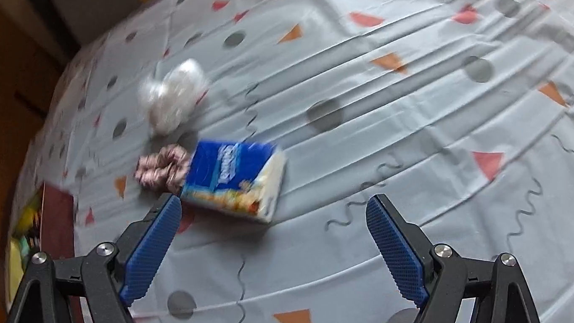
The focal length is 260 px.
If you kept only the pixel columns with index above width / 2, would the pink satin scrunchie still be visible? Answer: no
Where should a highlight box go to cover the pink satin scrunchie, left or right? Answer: left
